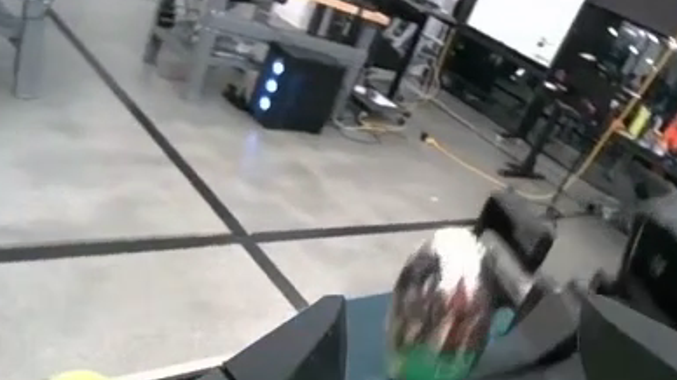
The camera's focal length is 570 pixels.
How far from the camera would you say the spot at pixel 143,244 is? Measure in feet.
approximately 6.7 feet

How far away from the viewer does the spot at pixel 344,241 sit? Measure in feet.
approximately 8.5 feet

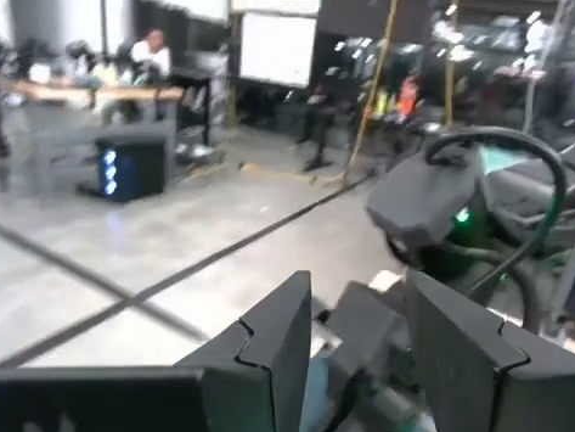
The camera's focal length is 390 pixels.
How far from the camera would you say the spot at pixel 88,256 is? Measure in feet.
approximately 7.7 feet

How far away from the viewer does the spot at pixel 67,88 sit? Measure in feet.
approximately 8.8 feet

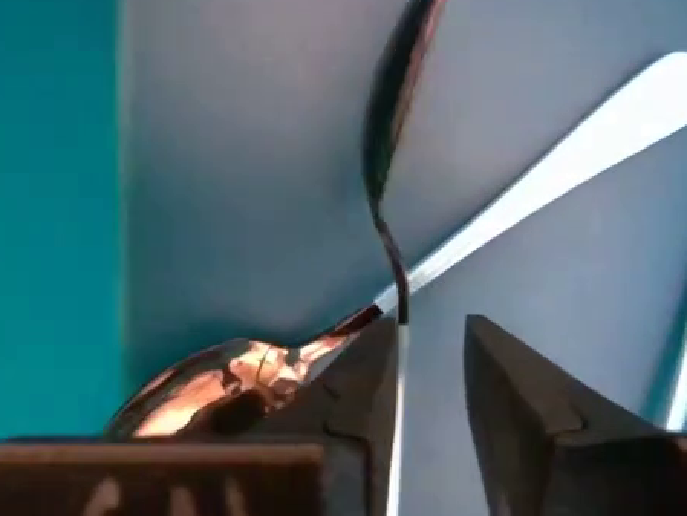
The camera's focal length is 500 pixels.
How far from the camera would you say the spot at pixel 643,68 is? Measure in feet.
approximately 0.4 feet

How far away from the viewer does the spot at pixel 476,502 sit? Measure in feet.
approximately 0.5 feet

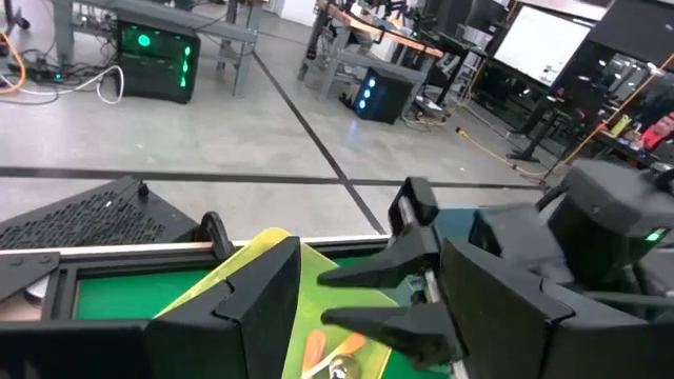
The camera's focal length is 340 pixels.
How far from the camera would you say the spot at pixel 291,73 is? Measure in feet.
approximately 12.2 feet

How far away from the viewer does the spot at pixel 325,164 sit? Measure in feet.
approximately 7.9 feet

